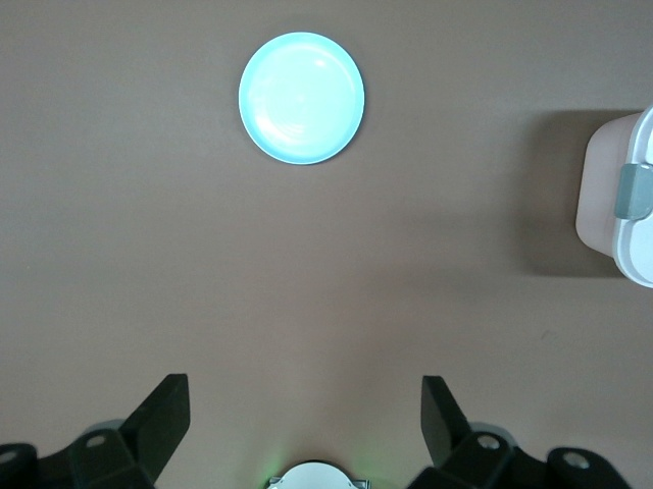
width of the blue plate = 18 cm.
